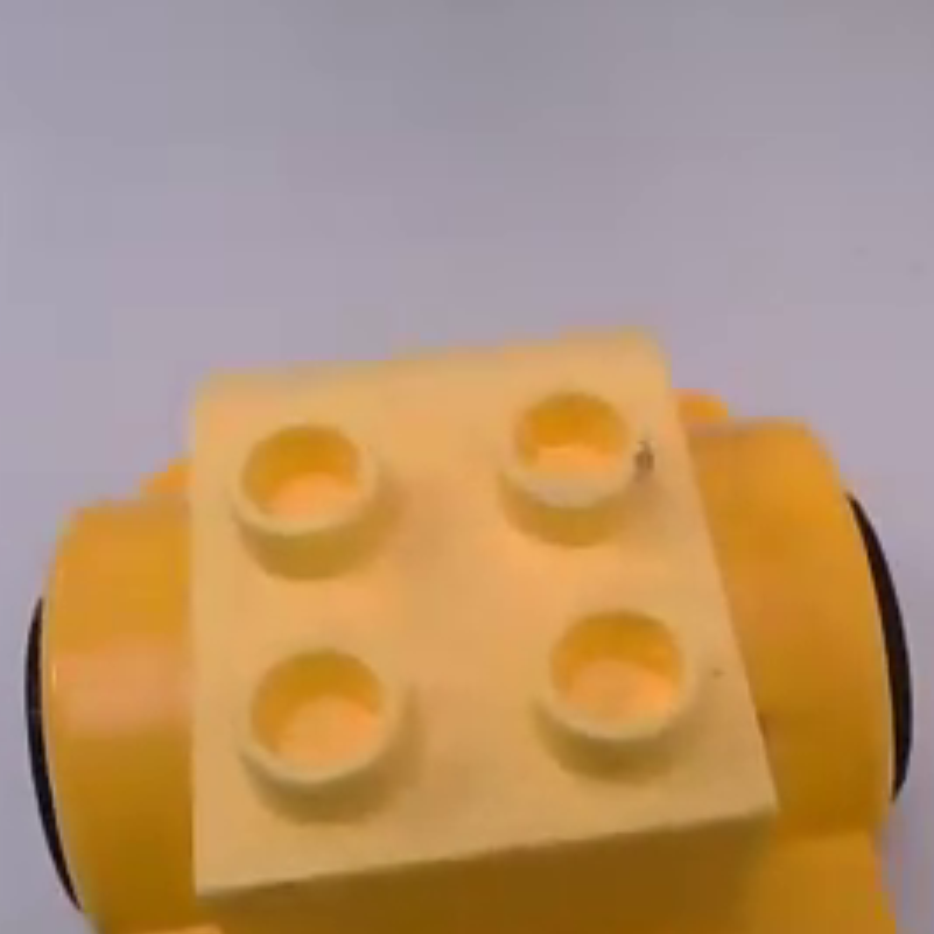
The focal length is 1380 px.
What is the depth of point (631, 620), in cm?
7.9
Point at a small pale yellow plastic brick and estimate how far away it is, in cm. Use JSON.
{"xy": [463, 620], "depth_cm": 8.1}
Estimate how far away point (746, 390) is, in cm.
14.3
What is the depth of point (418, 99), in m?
0.169
